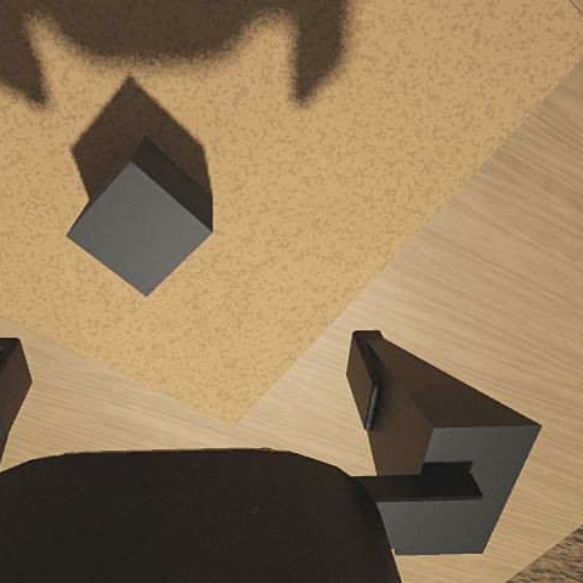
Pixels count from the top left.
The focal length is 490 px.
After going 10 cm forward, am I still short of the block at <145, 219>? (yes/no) No.
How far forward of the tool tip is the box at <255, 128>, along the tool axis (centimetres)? 10.2
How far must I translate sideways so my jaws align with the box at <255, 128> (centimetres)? 2.5 right
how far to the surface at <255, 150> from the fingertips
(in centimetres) 11.0
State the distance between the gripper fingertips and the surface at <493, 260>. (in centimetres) 25.5
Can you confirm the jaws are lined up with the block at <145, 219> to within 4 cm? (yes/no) Yes.
